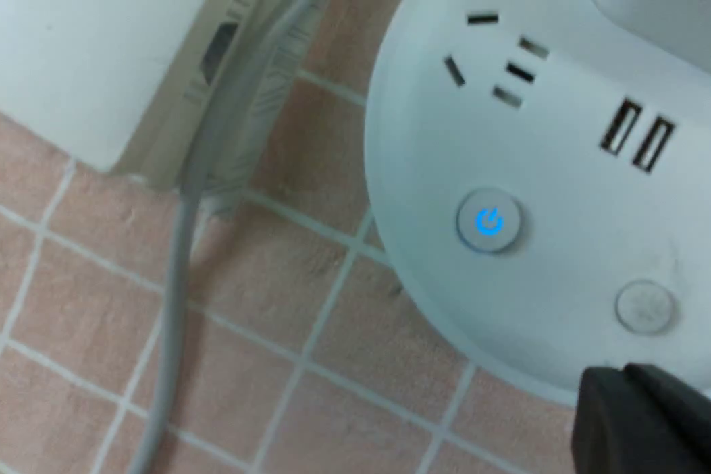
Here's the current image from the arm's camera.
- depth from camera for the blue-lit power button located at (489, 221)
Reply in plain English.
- 158 mm, roughly.
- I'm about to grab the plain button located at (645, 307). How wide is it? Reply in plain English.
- 16 mm, roughly.
